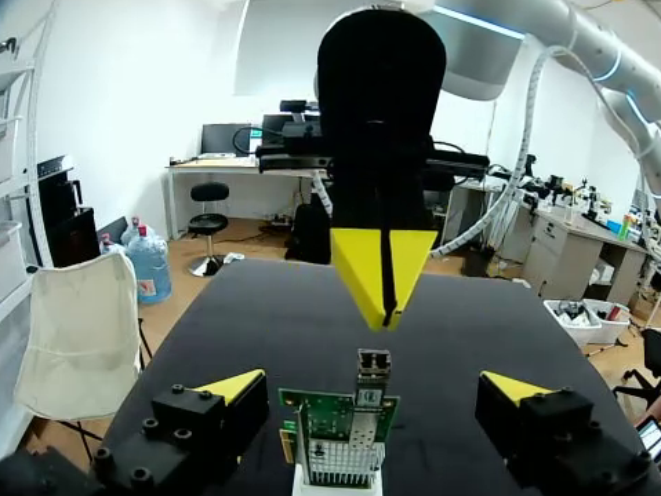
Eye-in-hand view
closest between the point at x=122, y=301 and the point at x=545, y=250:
The point at x=122, y=301
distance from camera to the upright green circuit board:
14.9 centimeters
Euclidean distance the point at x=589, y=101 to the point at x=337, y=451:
382.4 centimeters
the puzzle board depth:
No puzzle board visible
